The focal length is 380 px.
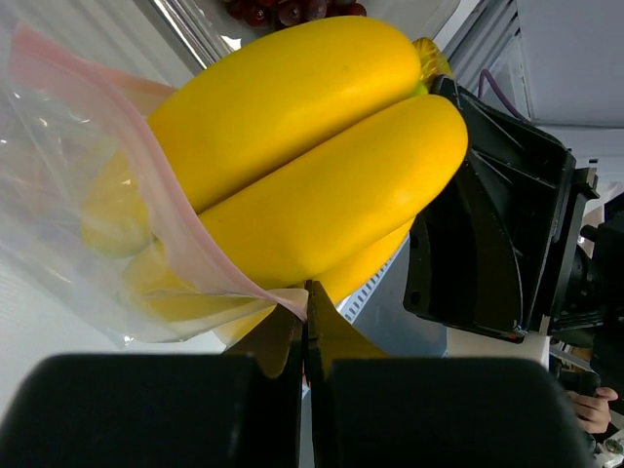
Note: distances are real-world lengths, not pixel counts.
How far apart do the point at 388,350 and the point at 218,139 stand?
59.4 cm

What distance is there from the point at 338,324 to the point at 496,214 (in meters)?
0.12

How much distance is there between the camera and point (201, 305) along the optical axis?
0.445 ft

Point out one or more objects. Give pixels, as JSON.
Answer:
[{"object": "bag", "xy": [79, 185]}]

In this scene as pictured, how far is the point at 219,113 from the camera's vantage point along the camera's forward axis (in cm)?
11.0

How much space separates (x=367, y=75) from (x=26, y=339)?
32.7 centimetres

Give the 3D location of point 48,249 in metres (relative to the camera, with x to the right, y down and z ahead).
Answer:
(-0.193, 0.008, 0.274)

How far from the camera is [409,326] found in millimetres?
665

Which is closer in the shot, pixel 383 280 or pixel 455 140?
pixel 455 140

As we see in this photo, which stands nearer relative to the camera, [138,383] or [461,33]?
[138,383]

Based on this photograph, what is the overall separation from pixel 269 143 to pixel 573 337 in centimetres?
21.7

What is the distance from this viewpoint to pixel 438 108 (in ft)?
0.41

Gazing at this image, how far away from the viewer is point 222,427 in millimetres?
29

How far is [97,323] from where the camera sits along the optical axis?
1.038ft

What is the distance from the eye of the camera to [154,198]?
0.12m

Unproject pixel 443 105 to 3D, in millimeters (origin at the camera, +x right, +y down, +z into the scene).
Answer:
(44, -45, 128)

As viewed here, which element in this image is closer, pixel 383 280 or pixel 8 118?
pixel 8 118

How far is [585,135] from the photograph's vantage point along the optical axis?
69.1 cm
